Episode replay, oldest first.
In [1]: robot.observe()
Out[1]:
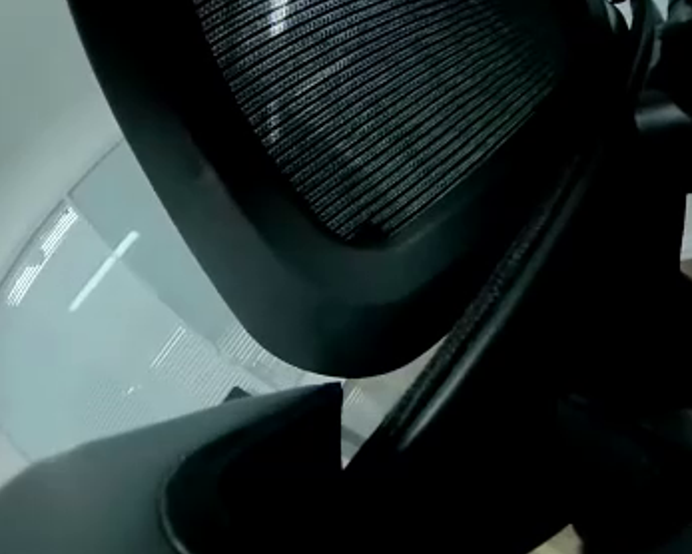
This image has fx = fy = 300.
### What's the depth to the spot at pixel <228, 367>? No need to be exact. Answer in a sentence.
From the lens, the spot at pixel <228, 367> is about 1.6 m away.

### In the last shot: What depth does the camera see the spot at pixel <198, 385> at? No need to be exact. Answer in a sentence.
The spot at pixel <198, 385> lies at roughly 1.5 m from the camera.

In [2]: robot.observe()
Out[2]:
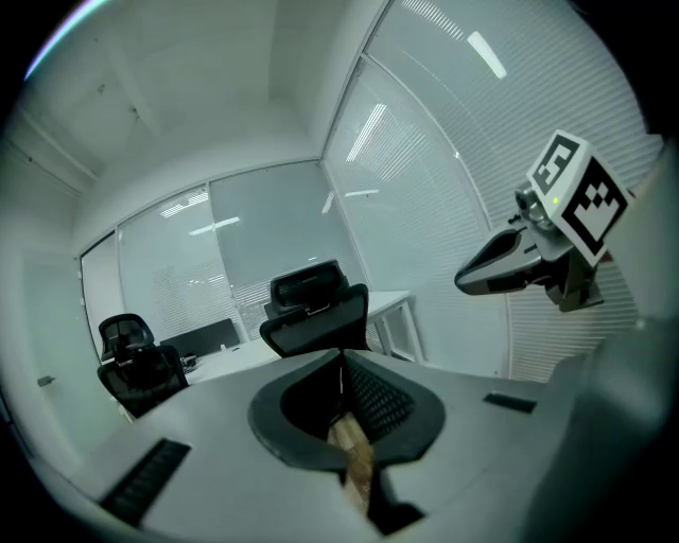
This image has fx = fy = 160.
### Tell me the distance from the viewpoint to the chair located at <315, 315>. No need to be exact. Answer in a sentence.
The camera's distance to the chair located at <315, 315> comes out to 0.7 m.

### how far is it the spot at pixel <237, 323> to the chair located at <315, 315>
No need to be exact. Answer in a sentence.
Measured in 3D, the distance from the spot at pixel <237, 323> to the chair located at <315, 315> is 1.0 m.

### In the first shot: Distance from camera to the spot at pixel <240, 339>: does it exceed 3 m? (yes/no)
No.

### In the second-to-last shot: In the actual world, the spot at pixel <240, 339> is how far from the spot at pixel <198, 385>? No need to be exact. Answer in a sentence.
distance from the spot at pixel <240, 339> to the spot at pixel <198, 385> is roughly 0.3 m

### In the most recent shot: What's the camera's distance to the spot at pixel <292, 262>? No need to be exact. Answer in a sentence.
The distance from the camera to the spot at pixel <292, 262> is 1.5 m.

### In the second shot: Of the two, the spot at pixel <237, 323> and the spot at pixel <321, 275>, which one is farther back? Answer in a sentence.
Of the spot at pixel <237, 323> and the spot at pixel <321, 275>, the more distant from the viewpoint is the spot at pixel <237, 323>.

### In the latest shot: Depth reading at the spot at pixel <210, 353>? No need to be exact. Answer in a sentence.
The scene depth at the spot at pixel <210, 353> is 1.1 m.

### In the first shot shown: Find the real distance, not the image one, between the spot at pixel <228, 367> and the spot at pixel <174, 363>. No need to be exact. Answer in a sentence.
The spot at pixel <228, 367> and the spot at pixel <174, 363> sit about 0.3 m from each other.

